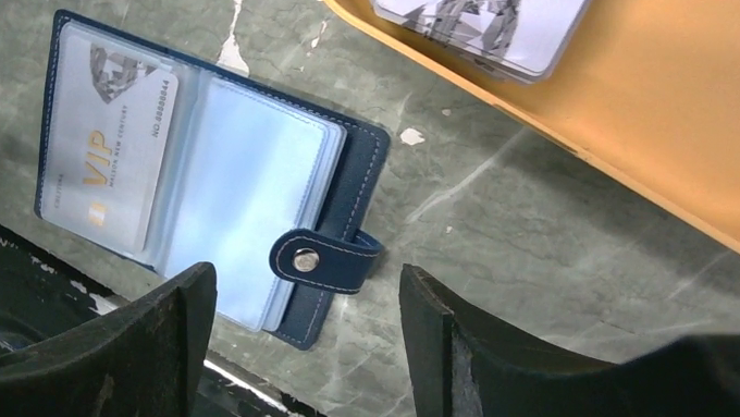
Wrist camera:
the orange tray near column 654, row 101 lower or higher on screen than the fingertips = Higher.
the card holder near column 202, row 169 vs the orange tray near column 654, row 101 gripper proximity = The card holder.
